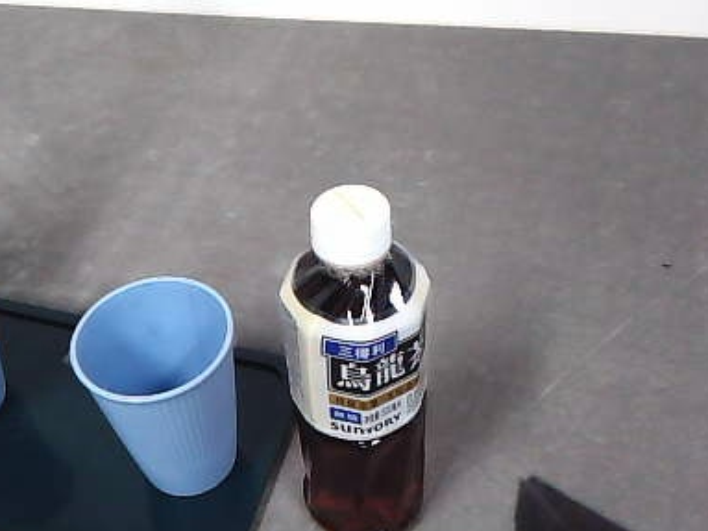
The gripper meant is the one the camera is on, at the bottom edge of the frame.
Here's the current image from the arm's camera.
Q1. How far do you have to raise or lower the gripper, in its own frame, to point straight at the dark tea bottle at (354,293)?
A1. 0.039 m down.

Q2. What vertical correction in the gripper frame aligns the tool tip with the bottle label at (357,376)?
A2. 0.077 m down.

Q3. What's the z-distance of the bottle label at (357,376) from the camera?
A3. 0.340 m.

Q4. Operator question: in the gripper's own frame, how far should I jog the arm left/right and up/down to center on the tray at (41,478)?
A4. 0.112 m to the left / 0.200 m down.

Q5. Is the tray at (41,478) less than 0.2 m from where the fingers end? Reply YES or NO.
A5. NO.

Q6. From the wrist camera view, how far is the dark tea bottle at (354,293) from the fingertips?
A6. 0.209 m.

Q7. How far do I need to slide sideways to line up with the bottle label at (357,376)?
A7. 0.051 m to the right.

